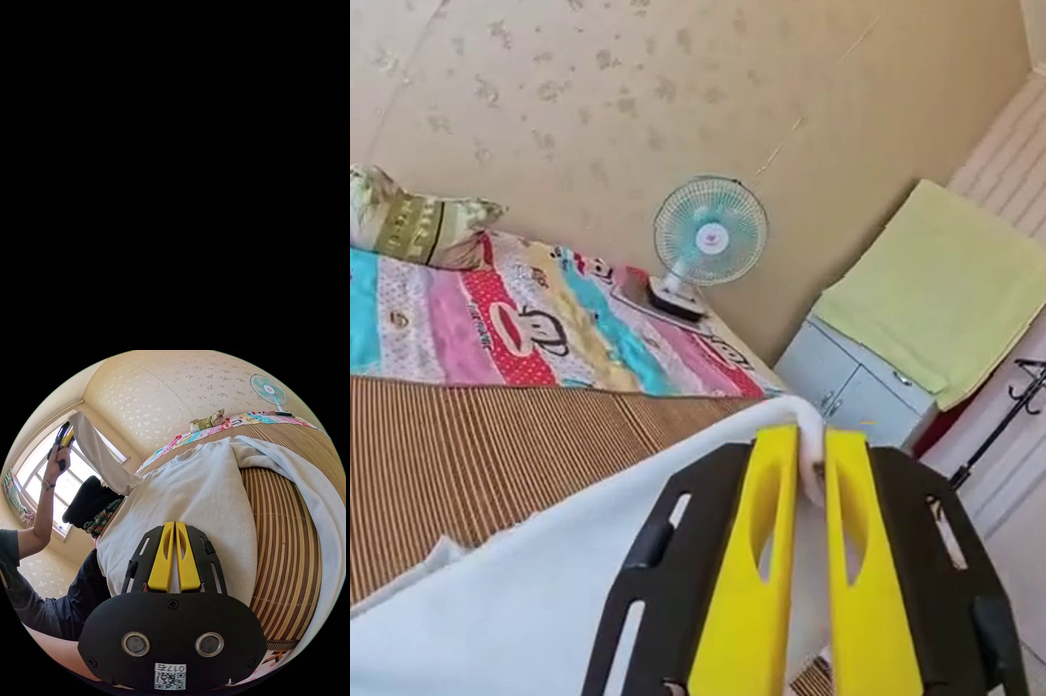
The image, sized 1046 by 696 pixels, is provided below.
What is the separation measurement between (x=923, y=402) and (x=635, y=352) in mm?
1791

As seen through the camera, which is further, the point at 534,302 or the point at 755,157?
the point at 755,157

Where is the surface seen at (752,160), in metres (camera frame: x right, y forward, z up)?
(0.229, 2.138, 0.944)

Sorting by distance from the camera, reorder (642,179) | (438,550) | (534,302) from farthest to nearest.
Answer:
(642,179)
(534,302)
(438,550)

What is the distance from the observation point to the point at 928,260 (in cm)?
256.1

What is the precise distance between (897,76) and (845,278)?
4.470ft

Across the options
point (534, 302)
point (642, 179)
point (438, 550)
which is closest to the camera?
point (438, 550)

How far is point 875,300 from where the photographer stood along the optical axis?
2.722 meters

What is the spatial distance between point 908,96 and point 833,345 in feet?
5.511

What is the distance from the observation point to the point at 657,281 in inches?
83.15

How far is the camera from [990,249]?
230.8cm

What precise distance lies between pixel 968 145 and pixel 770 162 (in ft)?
5.878

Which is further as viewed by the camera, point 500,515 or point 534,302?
point 534,302

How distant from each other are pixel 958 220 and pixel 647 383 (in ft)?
7.774

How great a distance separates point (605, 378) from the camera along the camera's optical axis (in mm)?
1210

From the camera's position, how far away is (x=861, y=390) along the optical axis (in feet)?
8.643

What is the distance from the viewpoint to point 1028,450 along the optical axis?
223.5cm

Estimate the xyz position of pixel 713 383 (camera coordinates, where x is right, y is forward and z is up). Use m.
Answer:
(0.051, 1.507, -0.119)

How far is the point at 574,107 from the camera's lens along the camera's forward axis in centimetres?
161.8

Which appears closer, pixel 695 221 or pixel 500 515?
pixel 500 515

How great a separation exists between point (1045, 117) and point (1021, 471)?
2678mm

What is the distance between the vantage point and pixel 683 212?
5.851 feet

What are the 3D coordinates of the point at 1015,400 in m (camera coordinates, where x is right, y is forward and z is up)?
(2.029, 2.301, -0.266)
